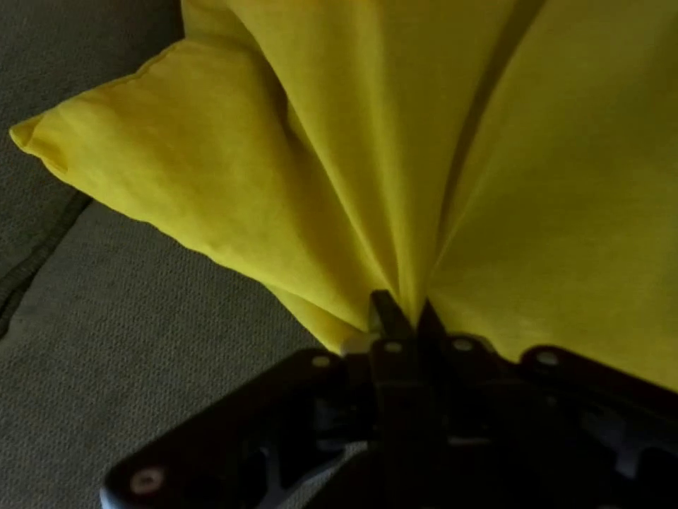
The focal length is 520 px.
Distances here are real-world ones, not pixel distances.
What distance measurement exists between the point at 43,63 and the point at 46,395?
220 millimetres

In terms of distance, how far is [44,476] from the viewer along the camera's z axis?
10.88 inches

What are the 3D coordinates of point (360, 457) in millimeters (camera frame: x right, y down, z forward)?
(4, 37, 94)

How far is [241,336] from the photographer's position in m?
0.330

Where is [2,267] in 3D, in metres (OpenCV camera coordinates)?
(-0.209, 0.008, 0.311)

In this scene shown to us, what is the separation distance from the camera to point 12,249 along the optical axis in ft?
1.037

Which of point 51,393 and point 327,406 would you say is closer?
point 327,406

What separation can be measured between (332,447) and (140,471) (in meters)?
0.051

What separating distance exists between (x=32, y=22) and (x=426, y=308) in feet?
1.133

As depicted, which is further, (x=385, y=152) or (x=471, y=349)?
(x=385, y=152)

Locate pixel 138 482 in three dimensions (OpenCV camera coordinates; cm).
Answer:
(-3.2, 3.7, 8.1)

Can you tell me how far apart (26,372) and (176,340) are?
0.285 ft

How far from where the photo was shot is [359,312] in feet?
0.578

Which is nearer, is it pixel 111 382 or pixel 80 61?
pixel 111 382

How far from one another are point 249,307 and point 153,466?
255 mm

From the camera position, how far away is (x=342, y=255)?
18.0 centimetres

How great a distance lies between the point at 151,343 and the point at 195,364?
1.19 inches

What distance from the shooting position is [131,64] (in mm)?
390

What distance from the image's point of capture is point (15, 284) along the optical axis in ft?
1.049

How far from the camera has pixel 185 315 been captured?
326 millimetres

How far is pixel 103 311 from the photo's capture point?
318 mm

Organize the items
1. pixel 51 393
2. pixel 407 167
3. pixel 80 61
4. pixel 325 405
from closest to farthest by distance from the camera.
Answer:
pixel 325 405 → pixel 407 167 → pixel 51 393 → pixel 80 61

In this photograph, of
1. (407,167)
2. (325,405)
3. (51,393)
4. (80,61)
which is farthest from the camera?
(80,61)
